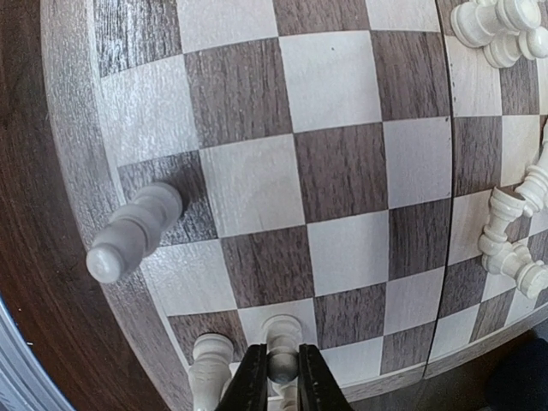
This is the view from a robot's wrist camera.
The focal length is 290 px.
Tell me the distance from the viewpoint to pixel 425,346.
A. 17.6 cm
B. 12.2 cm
B
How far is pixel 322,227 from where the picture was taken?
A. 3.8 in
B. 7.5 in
A
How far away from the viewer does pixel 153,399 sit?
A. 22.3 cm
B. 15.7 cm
B
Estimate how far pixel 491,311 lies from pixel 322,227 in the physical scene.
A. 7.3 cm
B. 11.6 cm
B
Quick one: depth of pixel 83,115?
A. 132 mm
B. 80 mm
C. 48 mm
B
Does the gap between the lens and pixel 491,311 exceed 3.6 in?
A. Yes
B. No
A
